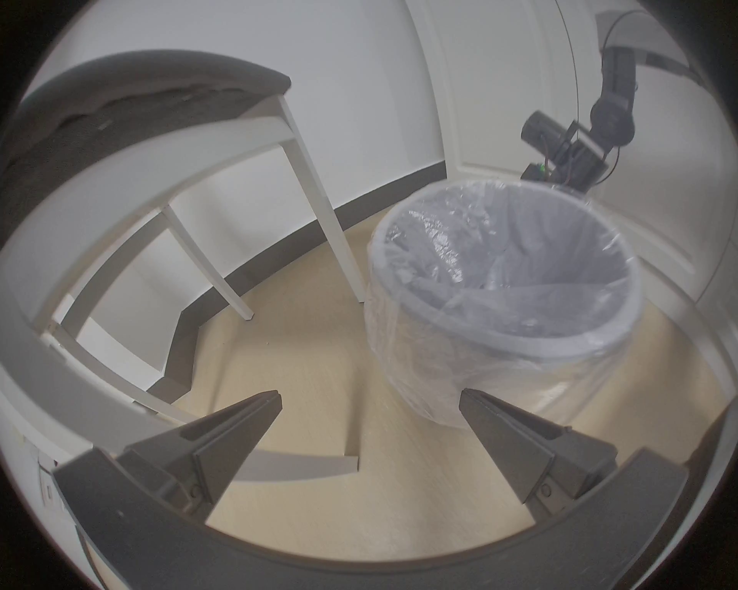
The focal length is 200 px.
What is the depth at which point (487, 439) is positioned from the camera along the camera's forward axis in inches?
2.36

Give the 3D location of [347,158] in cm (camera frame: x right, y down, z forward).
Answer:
(-7.5, -48.3, 61.0)

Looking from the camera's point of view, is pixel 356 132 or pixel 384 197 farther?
pixel 384 197

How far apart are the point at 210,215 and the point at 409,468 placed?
0.774m

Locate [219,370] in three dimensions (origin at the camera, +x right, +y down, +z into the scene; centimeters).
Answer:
(-40.5, 20.5, 44.1)

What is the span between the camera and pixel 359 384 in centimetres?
32.9

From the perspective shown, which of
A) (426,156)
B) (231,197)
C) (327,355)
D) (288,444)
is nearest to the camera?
(288,444)

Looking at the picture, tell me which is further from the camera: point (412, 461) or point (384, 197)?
point (384, 197)

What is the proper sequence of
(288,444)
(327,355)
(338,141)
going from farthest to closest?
(338,141) > (327,355) > (288,444)

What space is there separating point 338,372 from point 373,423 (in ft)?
0.381

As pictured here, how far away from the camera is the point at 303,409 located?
12.64 inches

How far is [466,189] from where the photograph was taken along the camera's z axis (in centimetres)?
21.4

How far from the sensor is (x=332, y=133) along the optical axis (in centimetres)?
53.7

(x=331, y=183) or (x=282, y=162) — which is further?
(x=331, y=183)

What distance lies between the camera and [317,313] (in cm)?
48.2

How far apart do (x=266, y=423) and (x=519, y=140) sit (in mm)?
643

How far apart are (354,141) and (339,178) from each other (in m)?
0.145

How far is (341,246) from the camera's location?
0.356m

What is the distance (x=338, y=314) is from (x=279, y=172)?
1.591 ft

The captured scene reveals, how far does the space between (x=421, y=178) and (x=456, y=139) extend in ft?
1.087

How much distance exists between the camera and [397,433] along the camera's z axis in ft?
0.844

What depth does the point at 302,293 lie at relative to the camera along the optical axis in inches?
21.86

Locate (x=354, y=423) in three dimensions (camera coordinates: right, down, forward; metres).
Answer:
(-0.022, 0.205, 0.284)
